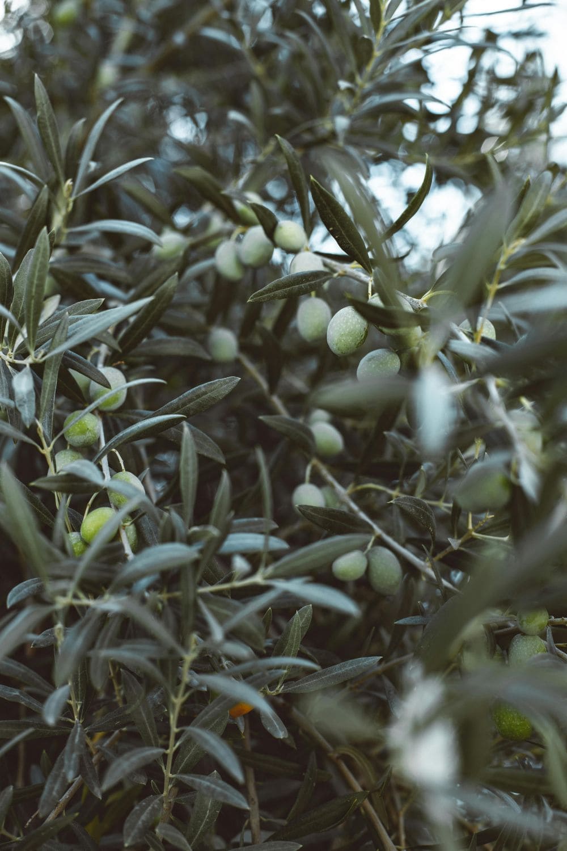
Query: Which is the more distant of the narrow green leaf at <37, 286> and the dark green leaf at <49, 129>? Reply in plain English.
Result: The more distant is the dark green leaf.
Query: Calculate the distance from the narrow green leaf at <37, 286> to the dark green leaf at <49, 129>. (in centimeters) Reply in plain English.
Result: Around 14.6 cm, point to point.
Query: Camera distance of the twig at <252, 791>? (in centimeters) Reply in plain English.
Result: Around 42.9 cm.
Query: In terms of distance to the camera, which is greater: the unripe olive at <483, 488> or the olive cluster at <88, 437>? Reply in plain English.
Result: The olive cluster, I'd say.
